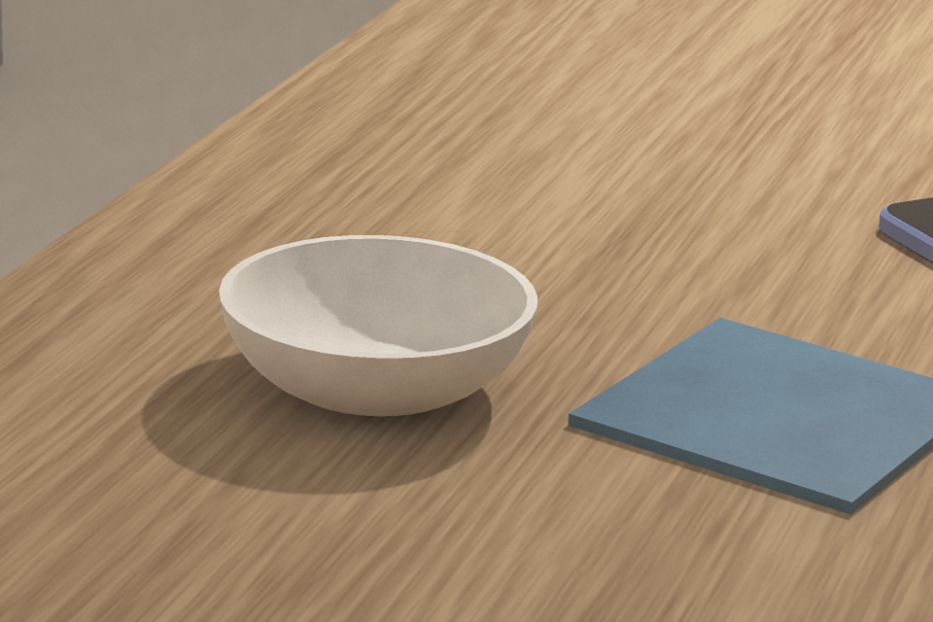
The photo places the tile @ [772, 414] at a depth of 787 mm.
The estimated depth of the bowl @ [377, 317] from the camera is 828 mm.
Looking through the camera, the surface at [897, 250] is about 921 mm away.
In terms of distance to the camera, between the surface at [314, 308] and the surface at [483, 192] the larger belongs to the surface at [483, 192].
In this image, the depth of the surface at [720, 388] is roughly 803 mm.
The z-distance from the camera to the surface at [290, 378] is 763 mm.
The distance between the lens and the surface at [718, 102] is 1055 mm.
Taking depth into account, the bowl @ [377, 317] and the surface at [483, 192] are 137 mm apart.
